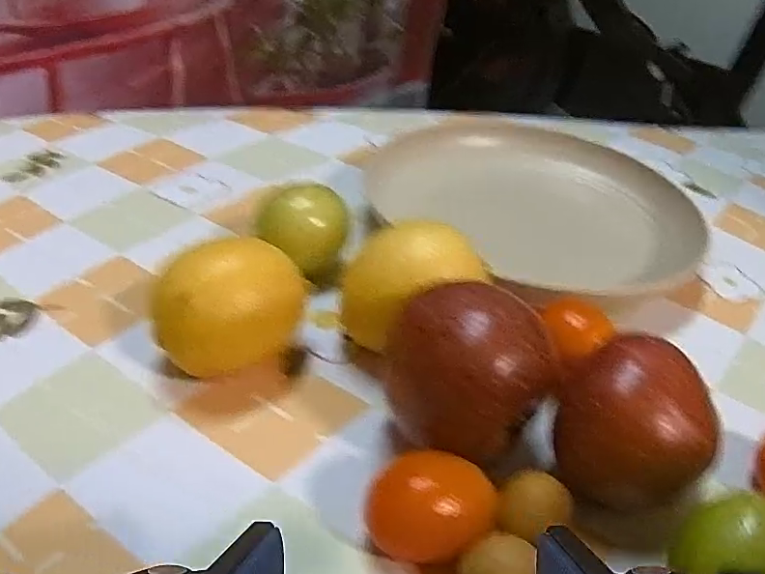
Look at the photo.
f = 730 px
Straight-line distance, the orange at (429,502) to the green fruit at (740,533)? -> about 9.6 centimetres
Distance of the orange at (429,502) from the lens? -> about 22.4 centimetres
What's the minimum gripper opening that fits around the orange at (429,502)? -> about 4.2 centimetres
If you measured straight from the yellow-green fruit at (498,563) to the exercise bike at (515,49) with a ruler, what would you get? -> about 135.3 centimetres
